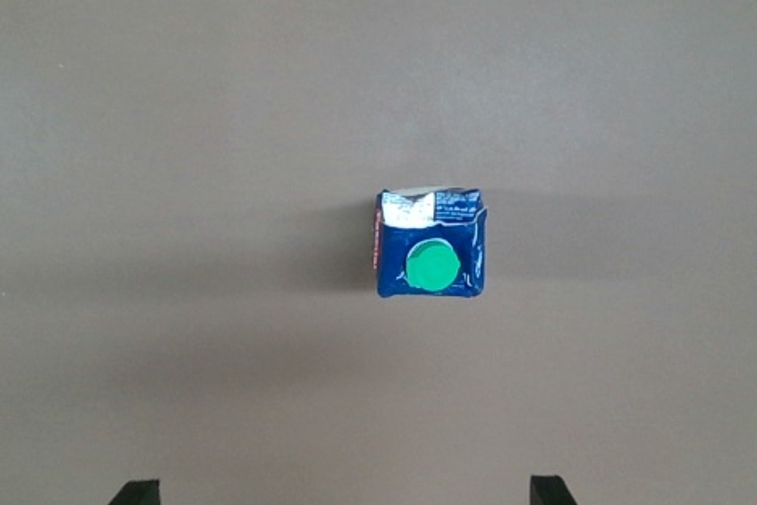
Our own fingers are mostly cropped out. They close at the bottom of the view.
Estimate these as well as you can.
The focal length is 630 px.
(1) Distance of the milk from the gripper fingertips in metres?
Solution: 0.243
